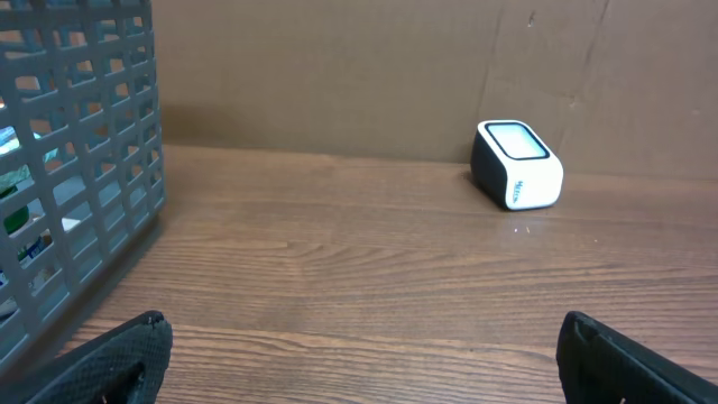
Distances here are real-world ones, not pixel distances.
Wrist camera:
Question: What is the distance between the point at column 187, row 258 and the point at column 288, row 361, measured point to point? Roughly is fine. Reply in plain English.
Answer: They're about 17 centimetres apart.

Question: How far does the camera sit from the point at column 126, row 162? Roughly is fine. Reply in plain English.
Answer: 30 centimetres, roughly.

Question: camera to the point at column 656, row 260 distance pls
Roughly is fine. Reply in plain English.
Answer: 42 centimetres or so.

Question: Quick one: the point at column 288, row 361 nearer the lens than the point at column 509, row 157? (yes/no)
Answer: yes

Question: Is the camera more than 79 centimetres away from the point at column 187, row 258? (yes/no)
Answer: no

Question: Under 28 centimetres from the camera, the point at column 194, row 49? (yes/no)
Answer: no

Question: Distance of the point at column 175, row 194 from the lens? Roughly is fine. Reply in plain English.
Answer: Roughly 49 centimetres from the viewpoint.

